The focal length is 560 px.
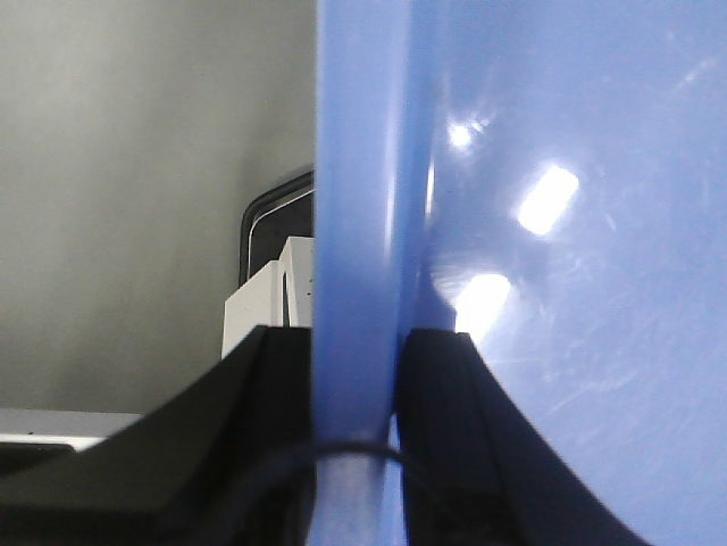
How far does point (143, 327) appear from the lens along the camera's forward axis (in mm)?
1033

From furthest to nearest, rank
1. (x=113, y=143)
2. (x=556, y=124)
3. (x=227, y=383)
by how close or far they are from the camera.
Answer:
(x=113, y=143) > (x=556, y=124) > (x=227, y=383)

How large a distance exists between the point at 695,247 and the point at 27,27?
3.721 feet

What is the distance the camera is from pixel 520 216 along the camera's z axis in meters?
0.136

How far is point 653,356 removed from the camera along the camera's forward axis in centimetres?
15.1

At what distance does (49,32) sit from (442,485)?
1170mm

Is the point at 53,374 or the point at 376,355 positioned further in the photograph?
the point at 53,374

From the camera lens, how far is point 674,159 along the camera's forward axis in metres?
0.136

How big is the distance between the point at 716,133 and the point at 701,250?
0.096 feet

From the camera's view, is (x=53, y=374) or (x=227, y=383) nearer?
(x=227, y=383)

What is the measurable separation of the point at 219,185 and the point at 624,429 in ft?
2.984

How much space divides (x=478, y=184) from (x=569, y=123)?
0.081ft

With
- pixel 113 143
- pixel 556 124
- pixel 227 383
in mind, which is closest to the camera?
pixel 227 383

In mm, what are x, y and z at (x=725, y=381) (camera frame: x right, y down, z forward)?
(100, 35, 150)

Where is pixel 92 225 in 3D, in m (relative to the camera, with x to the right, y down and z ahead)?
(-0.446, -0.039, 0.977)

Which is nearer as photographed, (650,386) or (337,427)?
(337,427)

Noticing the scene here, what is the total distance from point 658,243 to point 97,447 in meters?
0.133

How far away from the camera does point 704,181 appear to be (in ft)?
0.455

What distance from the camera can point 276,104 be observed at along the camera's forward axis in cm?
100.7

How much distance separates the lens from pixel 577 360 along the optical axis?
15.0 cm

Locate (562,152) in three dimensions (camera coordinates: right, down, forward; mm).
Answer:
(50, -22, 132)

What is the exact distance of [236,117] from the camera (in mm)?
977

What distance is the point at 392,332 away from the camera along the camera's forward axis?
0.320 ft
